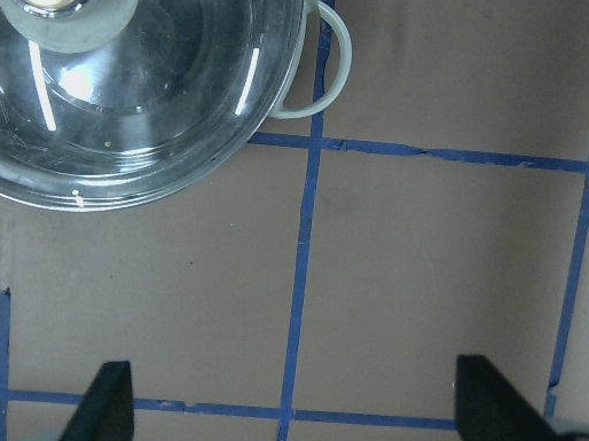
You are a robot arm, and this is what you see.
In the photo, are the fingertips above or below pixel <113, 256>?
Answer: below
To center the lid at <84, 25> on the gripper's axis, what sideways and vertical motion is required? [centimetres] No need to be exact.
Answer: left by 9, then up by 12
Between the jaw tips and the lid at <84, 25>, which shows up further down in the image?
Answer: the jaw tips
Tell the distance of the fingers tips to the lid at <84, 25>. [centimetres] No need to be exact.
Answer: 18
